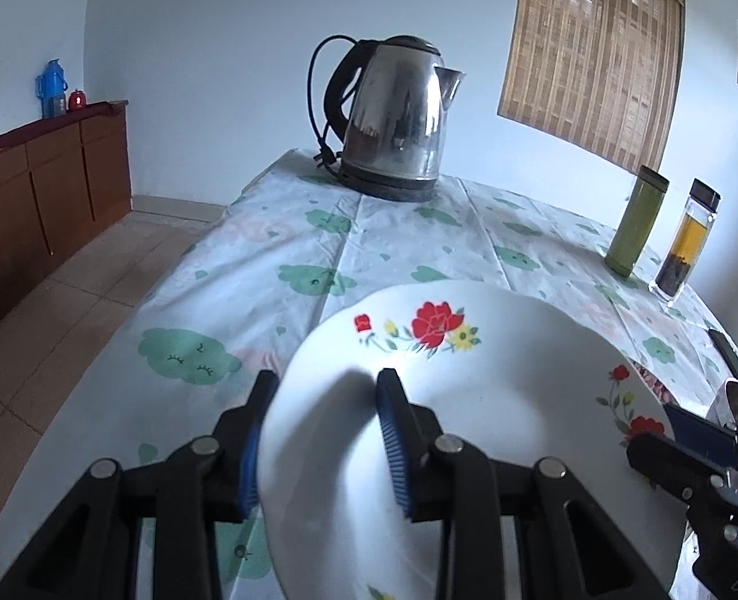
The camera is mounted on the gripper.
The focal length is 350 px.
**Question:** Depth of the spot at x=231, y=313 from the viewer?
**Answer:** 9.4 in

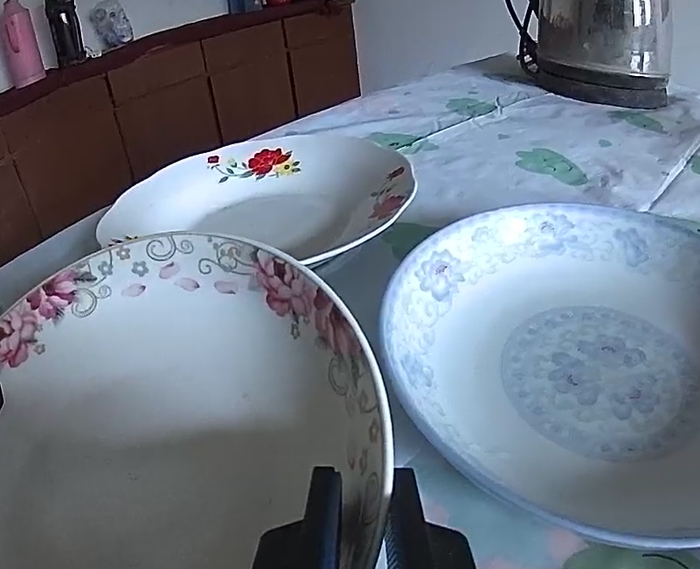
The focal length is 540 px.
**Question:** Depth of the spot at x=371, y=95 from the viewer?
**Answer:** 21.0 in

